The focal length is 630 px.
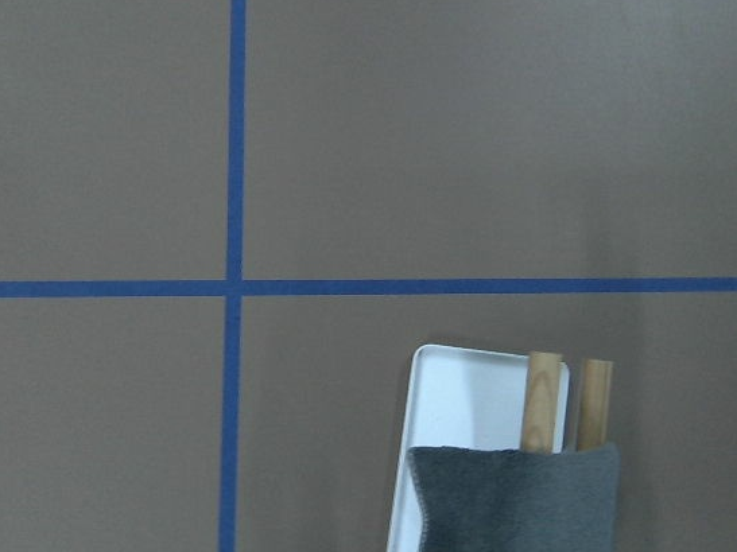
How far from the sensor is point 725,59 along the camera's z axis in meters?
0.465

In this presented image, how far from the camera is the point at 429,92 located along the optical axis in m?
0.432

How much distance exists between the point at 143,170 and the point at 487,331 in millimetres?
247

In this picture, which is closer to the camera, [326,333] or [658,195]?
[326,333]

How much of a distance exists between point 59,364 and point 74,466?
0.202 ft

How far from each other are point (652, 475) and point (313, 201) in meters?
0.296

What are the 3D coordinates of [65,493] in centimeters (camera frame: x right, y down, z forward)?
(-17.9, 12.9, 37.7)

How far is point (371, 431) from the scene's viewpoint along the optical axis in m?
0.403

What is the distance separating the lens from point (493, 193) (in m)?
0.430

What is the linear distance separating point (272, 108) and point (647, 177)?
0.270 meters

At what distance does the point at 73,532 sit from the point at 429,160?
12.56 inches

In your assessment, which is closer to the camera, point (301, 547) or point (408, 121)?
point (301, 547)

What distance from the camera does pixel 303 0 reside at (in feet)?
1.406

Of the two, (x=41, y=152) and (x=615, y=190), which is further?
(x=615, y=190)

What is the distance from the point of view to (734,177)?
45.5 centimetres

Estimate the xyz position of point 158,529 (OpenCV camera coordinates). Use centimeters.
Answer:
(-12.6, 15.2, 38.1)

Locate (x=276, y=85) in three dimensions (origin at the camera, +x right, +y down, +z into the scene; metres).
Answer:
(-0.061, -0.128, 0.419)

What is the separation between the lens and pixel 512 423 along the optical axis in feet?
1.358

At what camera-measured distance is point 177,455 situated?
15.22 inches

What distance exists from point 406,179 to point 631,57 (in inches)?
7.75

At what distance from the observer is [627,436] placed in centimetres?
42.5
